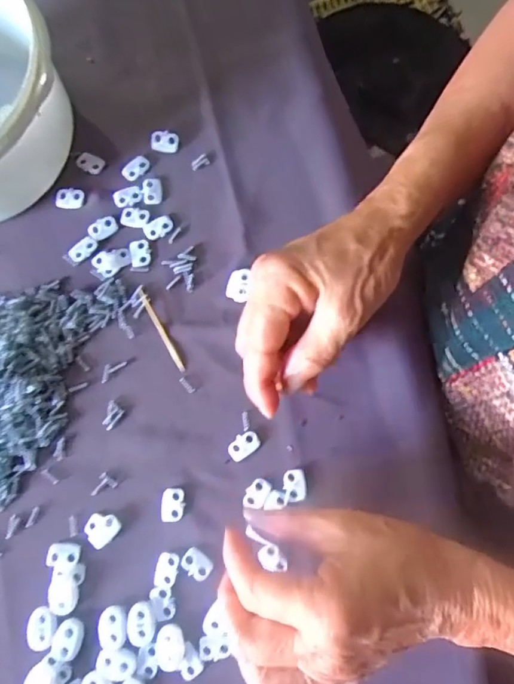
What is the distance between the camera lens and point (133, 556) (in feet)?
0.94

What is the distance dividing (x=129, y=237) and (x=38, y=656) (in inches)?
10.35

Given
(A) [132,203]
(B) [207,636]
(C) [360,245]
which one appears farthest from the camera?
(A) [132,203]

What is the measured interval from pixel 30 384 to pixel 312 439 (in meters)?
0.18

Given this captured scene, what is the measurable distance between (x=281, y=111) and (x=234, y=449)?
24.6 centimetres

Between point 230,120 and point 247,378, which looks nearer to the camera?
point 247,378

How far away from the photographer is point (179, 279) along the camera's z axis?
0.32m

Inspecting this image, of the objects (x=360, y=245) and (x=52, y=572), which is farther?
(x=52, y=572)

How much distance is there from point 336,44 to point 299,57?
36.4cm

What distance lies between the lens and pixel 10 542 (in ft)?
0.95

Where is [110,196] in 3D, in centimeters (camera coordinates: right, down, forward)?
(-10.3, -10.2, 33.2)

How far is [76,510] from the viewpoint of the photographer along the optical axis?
29.3 cm

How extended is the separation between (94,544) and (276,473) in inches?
4.66

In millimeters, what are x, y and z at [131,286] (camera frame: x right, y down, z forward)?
(-85, -38, 321)

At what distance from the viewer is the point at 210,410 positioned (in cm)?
30.4

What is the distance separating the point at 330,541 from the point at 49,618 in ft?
0.57

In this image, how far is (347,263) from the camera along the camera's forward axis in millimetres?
236

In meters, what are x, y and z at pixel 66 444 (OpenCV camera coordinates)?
(-0.121, 0.065, 0.299)

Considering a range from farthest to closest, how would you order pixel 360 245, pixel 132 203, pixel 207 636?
pixel 132 203
pixel 207 636
pixel 360 245

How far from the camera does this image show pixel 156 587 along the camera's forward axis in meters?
0.28

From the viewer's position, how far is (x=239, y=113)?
1.142 ft

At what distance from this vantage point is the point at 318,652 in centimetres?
21.5
